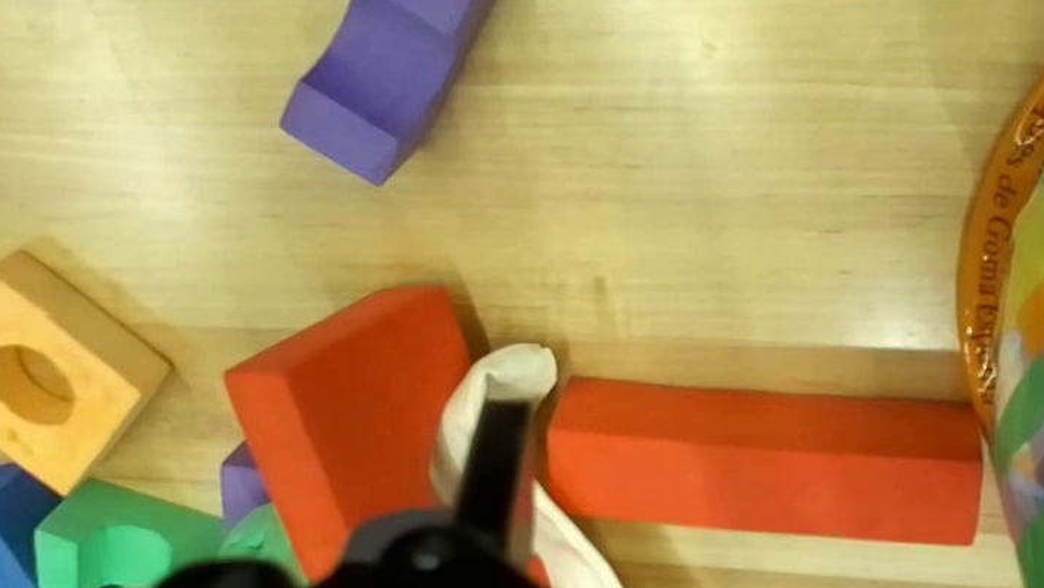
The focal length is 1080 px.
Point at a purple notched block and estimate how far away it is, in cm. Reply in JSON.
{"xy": [396, 40], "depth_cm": 33.9}
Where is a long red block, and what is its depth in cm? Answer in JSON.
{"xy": [766, 462], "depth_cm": 37.1}
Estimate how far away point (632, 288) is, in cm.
38.7
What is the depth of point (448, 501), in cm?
39.8
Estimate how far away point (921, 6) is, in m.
0.33
